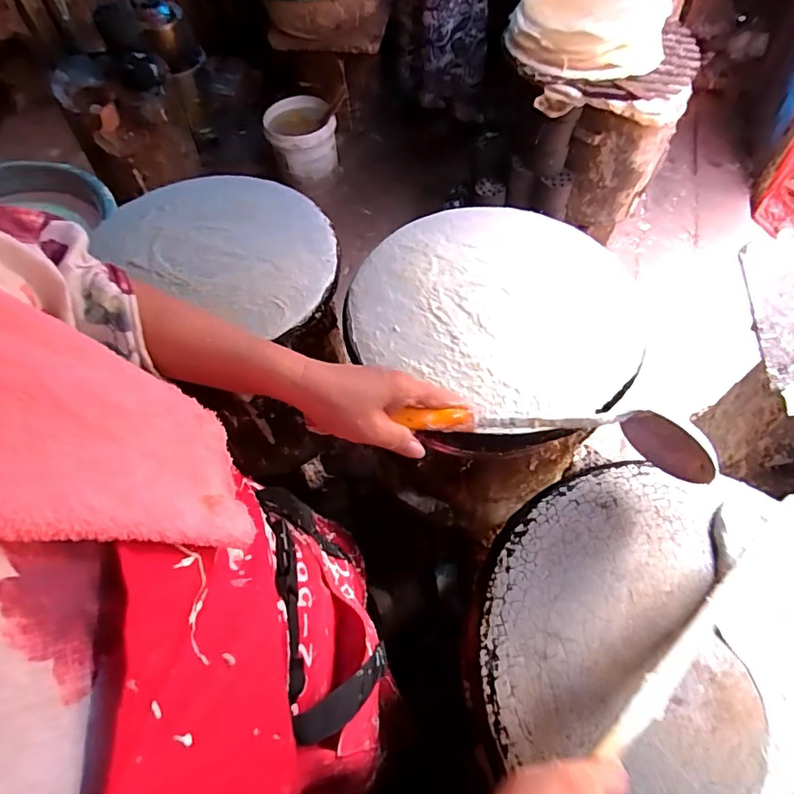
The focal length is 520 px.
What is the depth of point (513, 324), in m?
0.65
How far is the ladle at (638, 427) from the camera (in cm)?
46.6
